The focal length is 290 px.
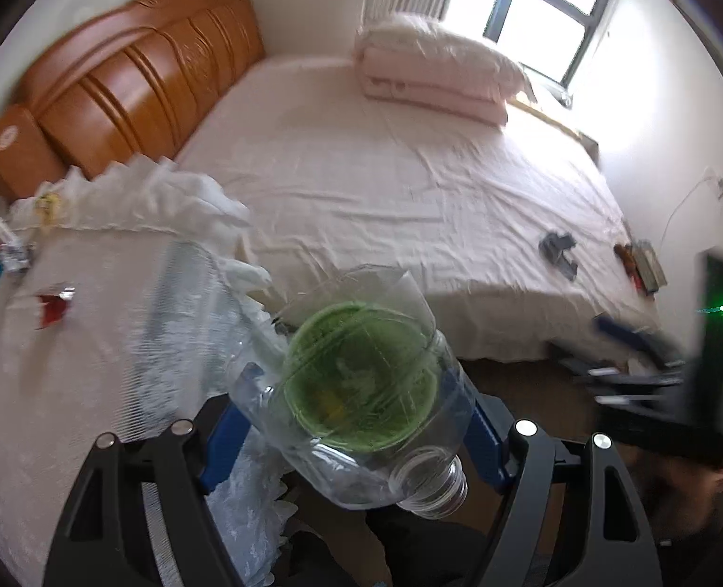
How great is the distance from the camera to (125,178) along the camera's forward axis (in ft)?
0.744

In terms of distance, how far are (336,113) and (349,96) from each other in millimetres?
166

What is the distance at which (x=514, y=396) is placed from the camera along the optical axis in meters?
0.986

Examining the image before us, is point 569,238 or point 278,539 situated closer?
point 278,539

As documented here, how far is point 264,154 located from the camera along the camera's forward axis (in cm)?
72.7

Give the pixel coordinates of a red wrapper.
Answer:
[54, 305]

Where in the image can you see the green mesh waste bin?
[358, 383]

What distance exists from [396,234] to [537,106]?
1.556 metres

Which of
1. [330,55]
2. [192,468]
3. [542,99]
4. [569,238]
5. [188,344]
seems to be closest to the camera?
[192,468]

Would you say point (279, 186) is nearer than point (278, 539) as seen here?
No

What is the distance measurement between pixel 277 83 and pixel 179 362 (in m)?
1.240

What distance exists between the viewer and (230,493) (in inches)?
11.61

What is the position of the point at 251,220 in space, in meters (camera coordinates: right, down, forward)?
(-0.249, -0.167, 0.614)

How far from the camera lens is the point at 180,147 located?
0.711m

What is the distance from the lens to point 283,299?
1.884 feet

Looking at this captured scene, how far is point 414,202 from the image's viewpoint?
0.709 metres

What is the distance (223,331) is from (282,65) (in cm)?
142.2

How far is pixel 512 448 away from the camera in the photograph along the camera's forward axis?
0.228 feet

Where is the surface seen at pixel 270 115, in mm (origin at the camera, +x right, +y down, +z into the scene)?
(-308, -621, 832)
